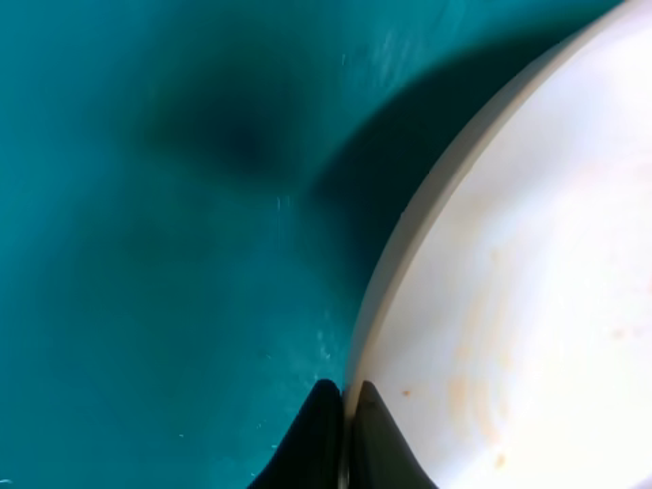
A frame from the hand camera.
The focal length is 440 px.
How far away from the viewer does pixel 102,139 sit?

12.4 centimetres

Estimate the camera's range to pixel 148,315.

14.2 centimetres

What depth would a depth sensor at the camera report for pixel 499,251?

10.5 centimetres

